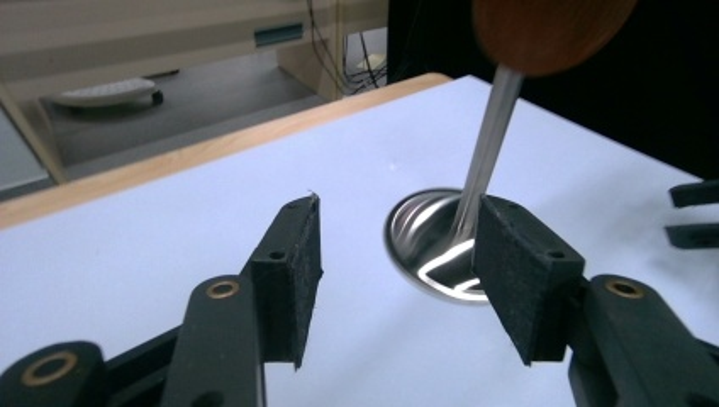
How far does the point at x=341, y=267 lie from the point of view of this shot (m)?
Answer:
About 0.332 metres from the camera.
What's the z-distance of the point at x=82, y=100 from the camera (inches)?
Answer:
It's roughly 60.3 inches from the lens.
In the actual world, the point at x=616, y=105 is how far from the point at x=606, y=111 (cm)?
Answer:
Roughly 3.4 centimetres in a straight line.
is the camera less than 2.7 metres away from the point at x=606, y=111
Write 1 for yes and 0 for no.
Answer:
1
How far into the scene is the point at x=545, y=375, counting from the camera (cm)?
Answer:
About 26.6 centimetres from the camera.
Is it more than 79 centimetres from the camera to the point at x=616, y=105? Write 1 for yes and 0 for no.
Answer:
1
